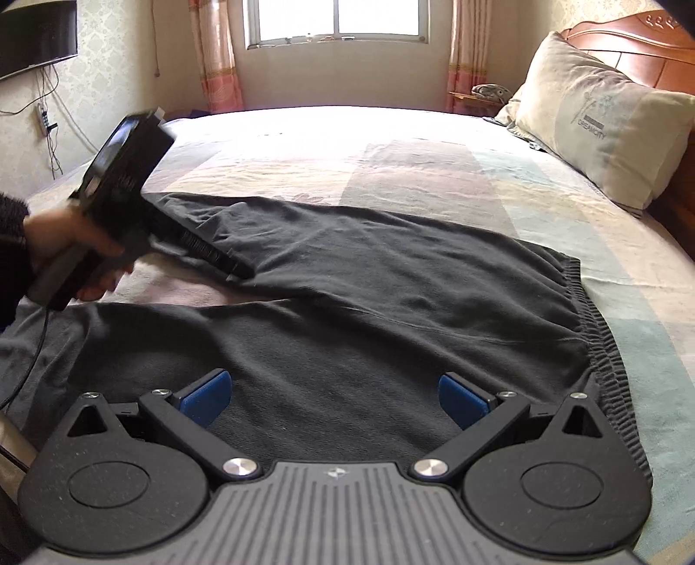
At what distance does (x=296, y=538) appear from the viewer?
4.0cm

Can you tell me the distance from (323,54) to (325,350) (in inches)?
100.07

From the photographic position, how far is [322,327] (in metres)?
0.248

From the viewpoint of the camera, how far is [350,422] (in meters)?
0.191

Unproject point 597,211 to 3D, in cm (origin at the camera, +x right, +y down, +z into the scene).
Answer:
(47.9, -16.1, 43.9)

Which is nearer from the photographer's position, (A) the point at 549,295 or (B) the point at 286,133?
(A) the point at 549,295

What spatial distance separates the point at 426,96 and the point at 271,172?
2.099 m

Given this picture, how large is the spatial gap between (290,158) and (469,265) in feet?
1.466

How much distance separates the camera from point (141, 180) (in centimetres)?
18.9

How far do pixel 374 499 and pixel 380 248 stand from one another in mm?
297

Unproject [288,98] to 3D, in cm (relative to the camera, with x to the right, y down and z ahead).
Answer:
(-39.1, -158.3, 217.7)

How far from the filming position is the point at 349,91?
2091 millimetres

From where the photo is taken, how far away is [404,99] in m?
2.059

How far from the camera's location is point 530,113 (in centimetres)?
77.4

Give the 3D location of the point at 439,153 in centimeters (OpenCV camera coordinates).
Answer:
(21.8, -31.2, 62.1)

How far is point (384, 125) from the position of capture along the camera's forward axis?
86.3 centimetres

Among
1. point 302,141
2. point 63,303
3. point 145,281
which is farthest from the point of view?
point 302,141

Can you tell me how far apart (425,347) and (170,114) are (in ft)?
9.581

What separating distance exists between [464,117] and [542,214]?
1.012 m

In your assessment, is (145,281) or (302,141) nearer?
(145,281)

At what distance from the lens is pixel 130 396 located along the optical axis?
19.9 centimetres

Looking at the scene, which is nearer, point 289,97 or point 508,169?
point 508,169

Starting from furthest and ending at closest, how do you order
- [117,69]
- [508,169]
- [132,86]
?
[132,86], [117,69], [508,169]
